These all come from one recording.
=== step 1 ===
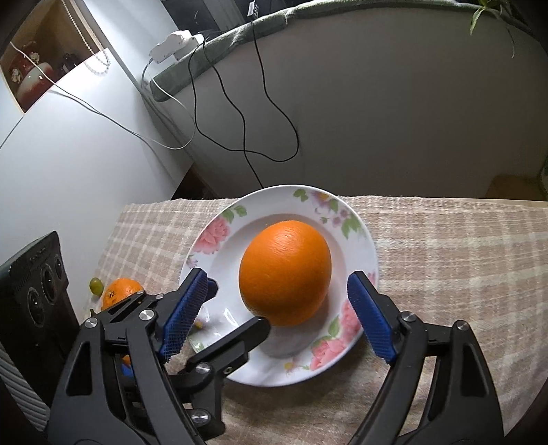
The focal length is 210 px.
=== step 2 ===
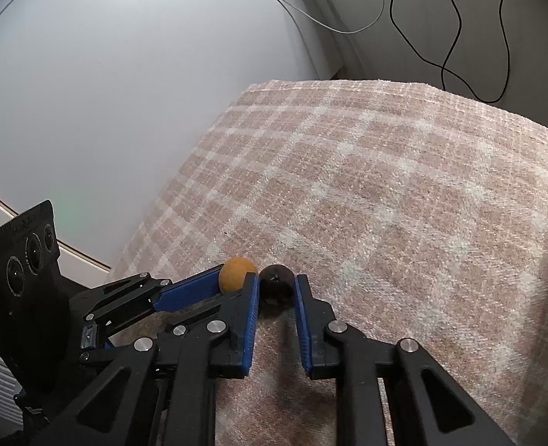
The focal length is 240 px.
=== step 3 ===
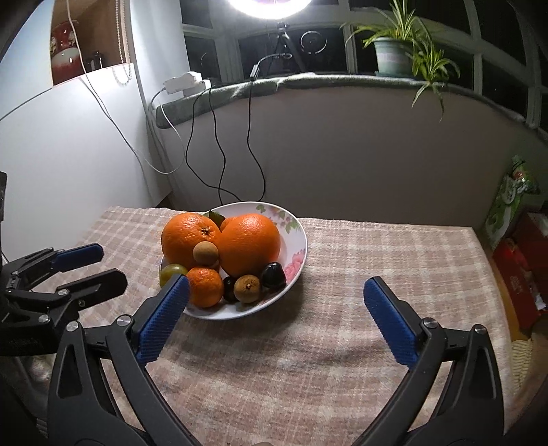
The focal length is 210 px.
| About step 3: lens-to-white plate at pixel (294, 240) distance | 240 mm |
